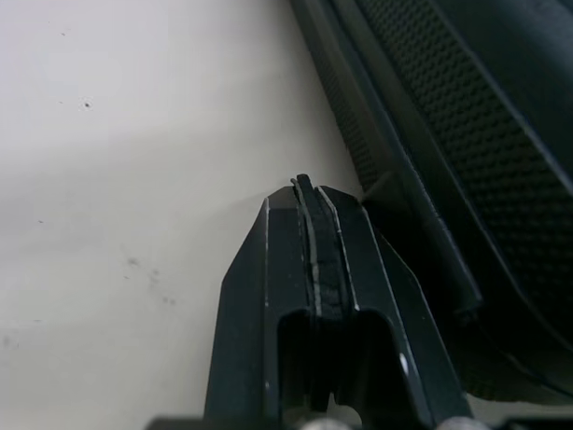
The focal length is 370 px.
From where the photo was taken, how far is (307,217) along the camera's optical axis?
0.07 m

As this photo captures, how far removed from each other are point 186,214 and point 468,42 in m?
0.08

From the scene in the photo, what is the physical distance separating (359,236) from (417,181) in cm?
1.5

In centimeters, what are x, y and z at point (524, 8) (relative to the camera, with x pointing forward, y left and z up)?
(6.0, -4.0, 3.4)

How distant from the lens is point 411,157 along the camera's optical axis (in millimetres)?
70

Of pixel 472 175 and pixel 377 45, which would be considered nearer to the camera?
pixel 472 175

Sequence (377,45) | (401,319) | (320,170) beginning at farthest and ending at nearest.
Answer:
1. (320,170)
2. (377,45)
3. (401,319)

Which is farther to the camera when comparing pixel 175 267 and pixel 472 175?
pixel 175 267

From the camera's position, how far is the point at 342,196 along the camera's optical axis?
0.250 feet

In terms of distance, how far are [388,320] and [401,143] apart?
0.04 metres

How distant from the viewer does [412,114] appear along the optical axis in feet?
0.23

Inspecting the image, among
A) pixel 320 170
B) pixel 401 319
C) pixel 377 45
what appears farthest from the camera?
pixel 320 170

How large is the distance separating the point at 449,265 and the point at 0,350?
97 mm

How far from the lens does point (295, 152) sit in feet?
0.37

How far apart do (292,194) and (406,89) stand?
31 mm

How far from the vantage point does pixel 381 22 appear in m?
0.08

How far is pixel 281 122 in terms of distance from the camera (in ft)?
0.39

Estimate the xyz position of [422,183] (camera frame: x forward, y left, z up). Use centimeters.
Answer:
(6.7, -2.5, 0.6)

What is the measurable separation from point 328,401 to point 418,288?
1.13 inches

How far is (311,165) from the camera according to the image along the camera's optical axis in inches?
4.36

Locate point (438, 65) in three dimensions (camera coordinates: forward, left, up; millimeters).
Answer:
(66, -27, 27)

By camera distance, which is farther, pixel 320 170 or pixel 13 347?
pixel 320 170

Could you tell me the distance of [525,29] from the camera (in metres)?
0.06
